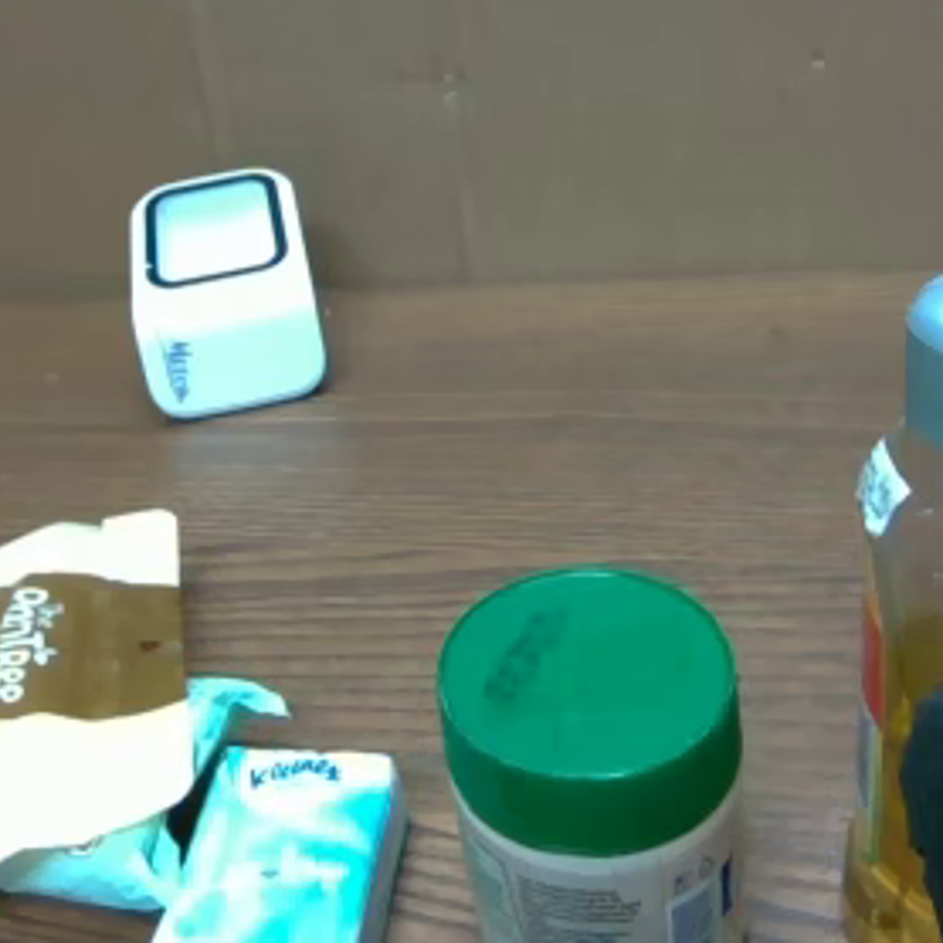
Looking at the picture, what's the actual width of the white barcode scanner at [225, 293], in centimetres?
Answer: 9.0 cm, roughly.
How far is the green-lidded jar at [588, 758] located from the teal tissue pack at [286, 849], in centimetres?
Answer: Around 10.1 cm.
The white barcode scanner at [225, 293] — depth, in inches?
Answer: About 21.3 in.
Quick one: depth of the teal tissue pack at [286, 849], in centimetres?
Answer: Depth: 28.0 cm.
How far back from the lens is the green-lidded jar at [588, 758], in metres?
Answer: Maybe 0.220 m.
